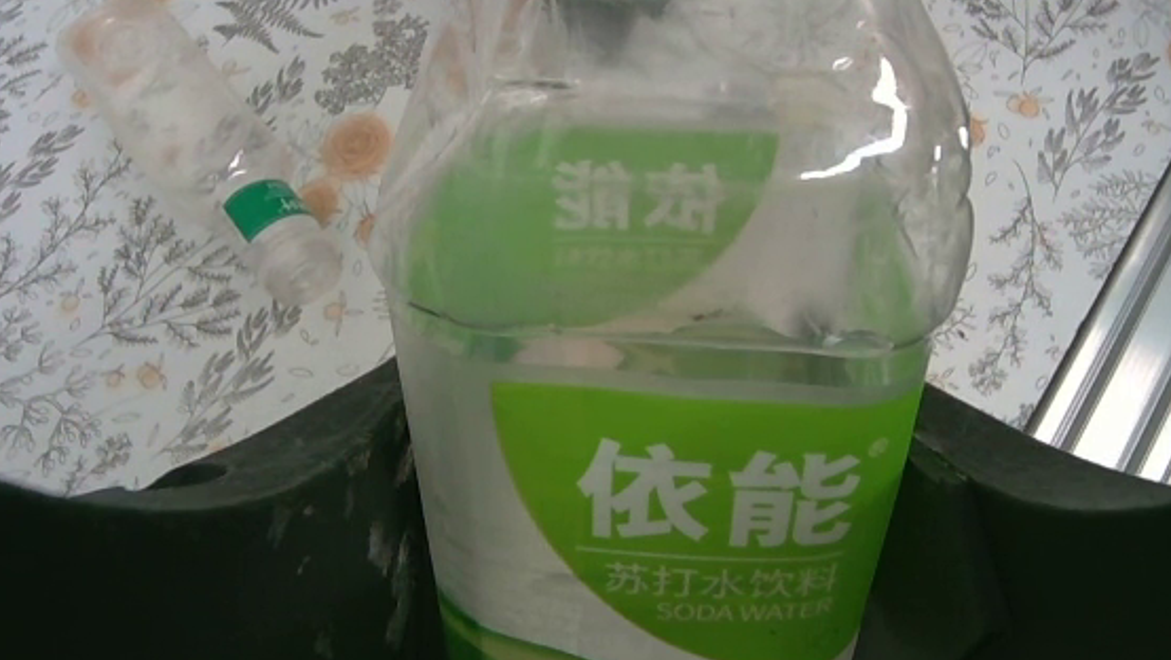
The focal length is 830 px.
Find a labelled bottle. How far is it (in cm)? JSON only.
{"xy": [210, 155], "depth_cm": 41.6}
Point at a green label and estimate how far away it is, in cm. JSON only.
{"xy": [726, 521], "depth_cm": 8.6}
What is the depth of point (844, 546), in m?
0.088
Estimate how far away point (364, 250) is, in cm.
45.3
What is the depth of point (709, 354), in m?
0.082
